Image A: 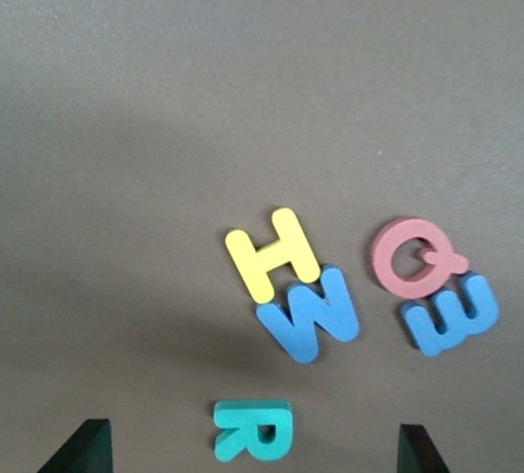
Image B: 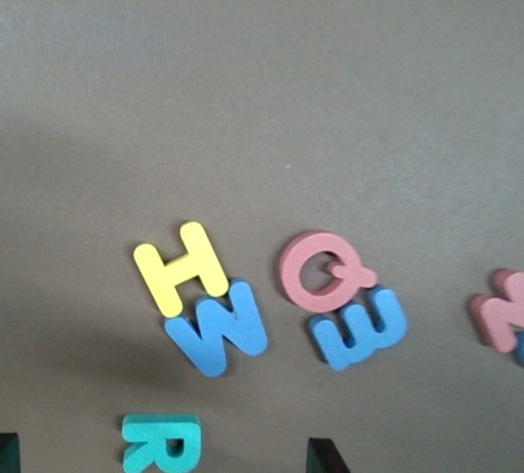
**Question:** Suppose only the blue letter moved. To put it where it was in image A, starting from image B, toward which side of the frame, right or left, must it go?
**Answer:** right

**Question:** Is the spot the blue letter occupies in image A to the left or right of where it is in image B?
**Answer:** right

